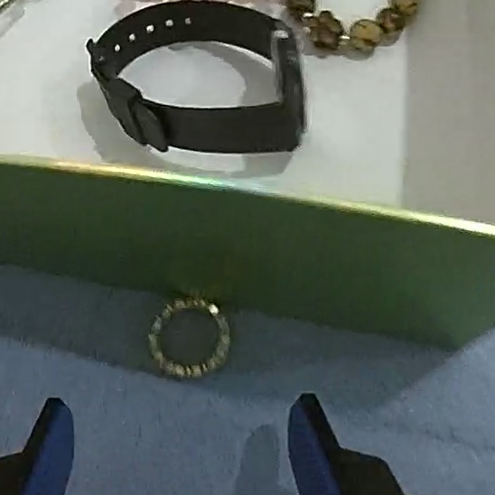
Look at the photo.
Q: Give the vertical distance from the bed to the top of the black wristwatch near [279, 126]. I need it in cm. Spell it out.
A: three centimetres
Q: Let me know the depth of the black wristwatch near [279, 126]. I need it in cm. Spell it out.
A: fifteen centimetres
